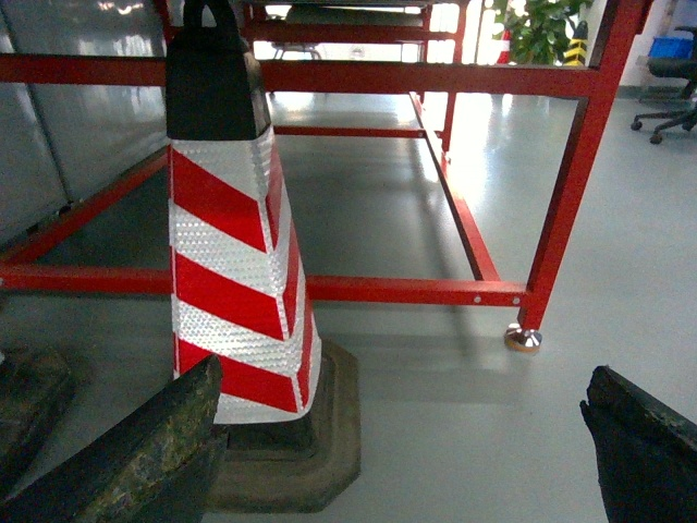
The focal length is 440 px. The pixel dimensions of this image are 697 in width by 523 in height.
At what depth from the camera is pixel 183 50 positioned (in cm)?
46.1

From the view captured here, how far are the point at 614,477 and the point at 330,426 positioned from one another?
70.4 centimetres

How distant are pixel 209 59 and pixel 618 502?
51.2cm

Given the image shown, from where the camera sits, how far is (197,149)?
499mm

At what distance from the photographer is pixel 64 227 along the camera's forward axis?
1.159 meters

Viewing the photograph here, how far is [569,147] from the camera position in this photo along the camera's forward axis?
740 mm

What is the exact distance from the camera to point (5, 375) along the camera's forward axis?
782mm

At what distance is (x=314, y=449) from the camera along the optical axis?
701 millimetres

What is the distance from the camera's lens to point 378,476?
2.300 feet

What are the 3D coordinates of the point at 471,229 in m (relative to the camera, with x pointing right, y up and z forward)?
(0.301, 0.107, 1.143)

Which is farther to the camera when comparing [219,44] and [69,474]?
[219,44]

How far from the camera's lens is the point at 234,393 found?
0.640 metres

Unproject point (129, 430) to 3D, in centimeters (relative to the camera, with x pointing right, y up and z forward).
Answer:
(-3.7, -2.6, 7.1)

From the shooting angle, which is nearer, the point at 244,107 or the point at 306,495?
the point at 244,107

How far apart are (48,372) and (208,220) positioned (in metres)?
0.542

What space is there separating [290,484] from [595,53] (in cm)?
80.2

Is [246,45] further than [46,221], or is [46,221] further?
[46,221]

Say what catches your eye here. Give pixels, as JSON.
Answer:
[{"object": "office chair", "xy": [667, 71]}]
